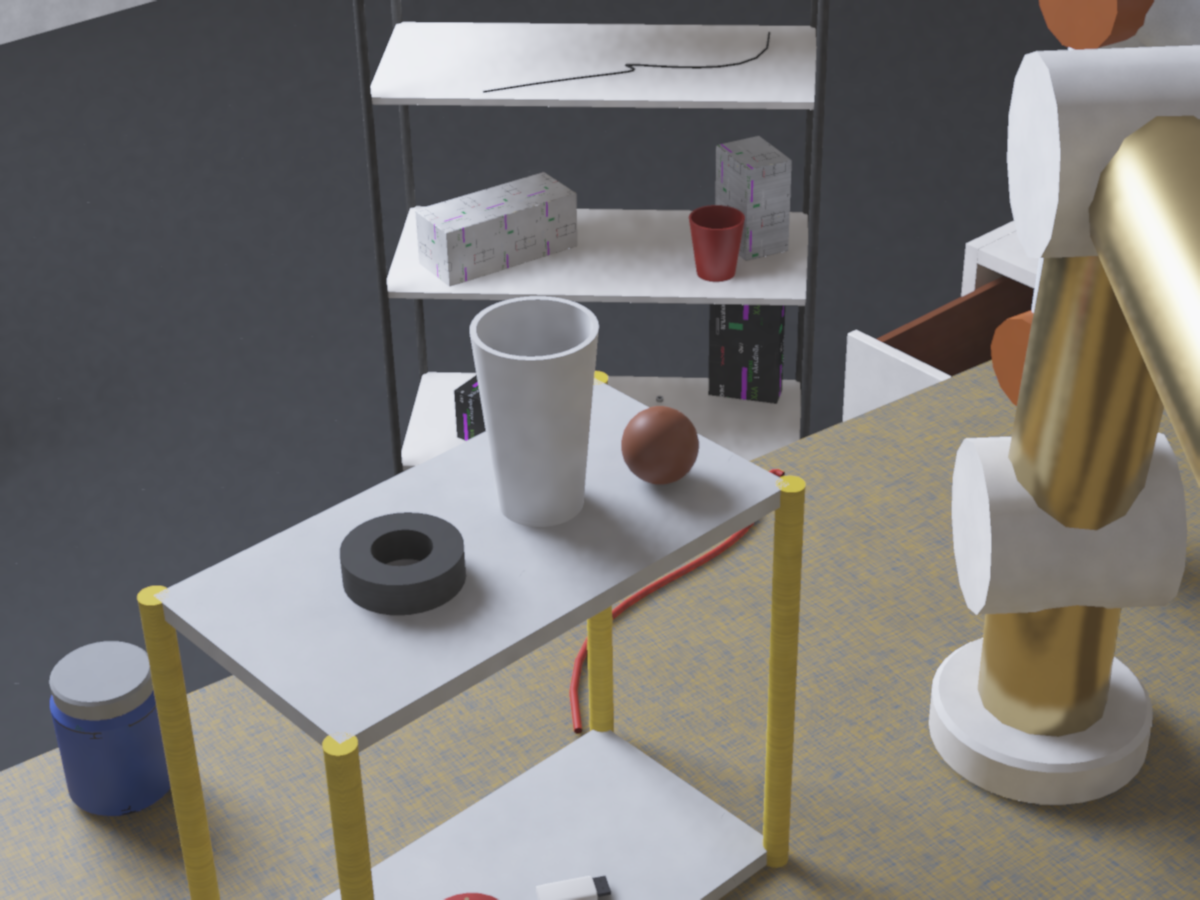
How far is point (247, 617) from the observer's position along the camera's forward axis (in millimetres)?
1015

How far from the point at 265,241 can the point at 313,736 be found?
9.288 ft

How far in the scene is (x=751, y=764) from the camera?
1.33 m

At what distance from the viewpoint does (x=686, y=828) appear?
49.87 inches

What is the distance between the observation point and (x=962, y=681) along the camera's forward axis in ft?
4.42

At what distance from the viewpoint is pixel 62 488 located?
3.02m

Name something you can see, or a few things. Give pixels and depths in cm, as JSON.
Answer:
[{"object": "cup", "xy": [537, 403], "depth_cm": 102.6}]

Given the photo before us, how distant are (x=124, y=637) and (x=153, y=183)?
1434 millimetres

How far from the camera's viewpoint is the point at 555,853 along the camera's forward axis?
4.102ft

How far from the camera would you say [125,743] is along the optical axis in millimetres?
1266

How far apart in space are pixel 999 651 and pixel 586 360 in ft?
1.34

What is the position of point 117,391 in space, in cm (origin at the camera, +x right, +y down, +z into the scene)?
(-77.7, -9.4, 325.8)

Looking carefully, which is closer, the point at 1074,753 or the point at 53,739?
the point at 1074,753

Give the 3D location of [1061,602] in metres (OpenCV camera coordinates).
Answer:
(0.281, 0.093, 1.232)

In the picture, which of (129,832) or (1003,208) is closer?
(129,832)

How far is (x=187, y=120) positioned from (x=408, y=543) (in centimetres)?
328.2

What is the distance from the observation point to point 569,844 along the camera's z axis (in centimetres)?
125.7
